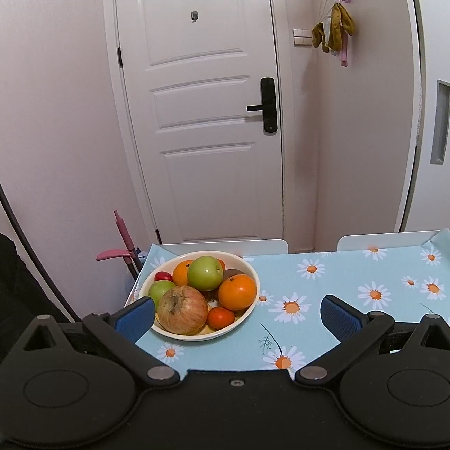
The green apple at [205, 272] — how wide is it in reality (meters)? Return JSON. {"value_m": 0.054}
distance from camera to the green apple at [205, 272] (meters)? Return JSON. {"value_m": 0.382}
